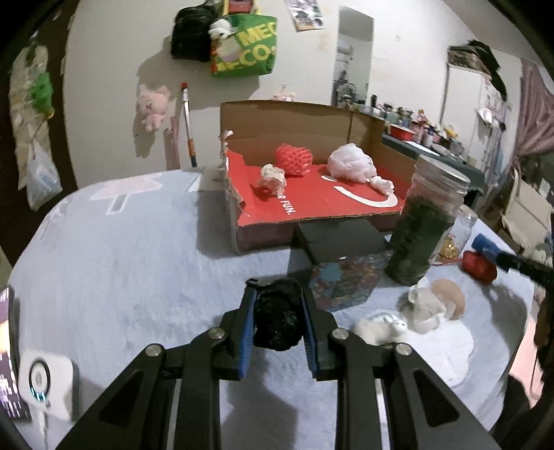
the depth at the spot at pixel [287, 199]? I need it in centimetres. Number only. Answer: 30.5
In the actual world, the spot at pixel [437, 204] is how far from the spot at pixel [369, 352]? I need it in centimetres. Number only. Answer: 14.6
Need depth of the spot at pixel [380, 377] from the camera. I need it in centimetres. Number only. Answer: 6.4
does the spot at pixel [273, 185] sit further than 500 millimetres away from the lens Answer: no
